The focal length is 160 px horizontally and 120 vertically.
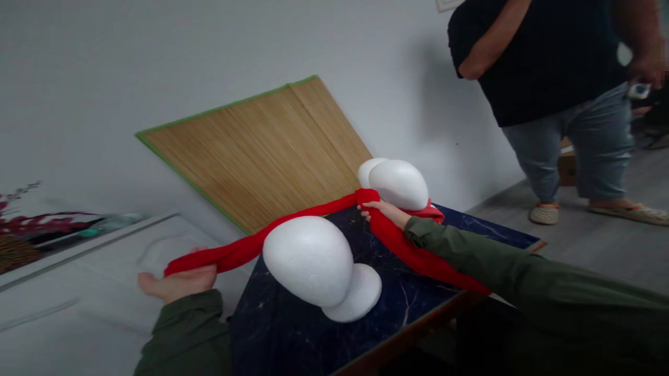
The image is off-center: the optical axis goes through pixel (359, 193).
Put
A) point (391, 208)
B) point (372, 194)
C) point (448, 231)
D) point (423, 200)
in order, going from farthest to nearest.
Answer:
1. point (423, 200)
2. point (372, 194)
3. point (391, 208)
4. point (448, 231)

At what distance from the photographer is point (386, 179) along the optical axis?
485mm

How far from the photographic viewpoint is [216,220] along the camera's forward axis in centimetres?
82.4

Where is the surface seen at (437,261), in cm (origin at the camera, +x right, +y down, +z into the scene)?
(15.4, 17.9, 32.5)

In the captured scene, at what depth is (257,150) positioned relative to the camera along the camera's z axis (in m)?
0.789

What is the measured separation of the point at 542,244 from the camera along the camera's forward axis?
36.7cm

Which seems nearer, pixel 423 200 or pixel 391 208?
pixel 391 208

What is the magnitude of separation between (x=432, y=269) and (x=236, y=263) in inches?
16.21

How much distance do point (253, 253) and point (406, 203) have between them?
0.406 meters

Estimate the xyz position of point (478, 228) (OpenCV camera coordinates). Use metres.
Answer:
(0.324, 0.128, 0.449)

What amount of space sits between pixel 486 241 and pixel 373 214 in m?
0.202

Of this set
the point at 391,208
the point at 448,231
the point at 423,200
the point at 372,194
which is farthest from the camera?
the point at 423,200

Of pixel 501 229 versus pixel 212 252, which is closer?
pixel 212 252

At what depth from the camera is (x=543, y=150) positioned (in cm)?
87.2

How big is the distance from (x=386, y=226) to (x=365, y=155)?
69.3cm

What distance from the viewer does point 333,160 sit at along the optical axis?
0.888 metres

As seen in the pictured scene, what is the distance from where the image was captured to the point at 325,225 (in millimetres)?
350

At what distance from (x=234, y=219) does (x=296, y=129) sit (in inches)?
27.09

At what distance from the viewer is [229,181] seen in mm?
779

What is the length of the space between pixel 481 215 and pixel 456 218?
125.1 centimetres

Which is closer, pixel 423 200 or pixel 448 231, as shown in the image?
pixel 448 231

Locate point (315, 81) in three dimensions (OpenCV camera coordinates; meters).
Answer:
(-0.211, -0.710, 0.792)

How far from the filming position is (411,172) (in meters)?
0.471
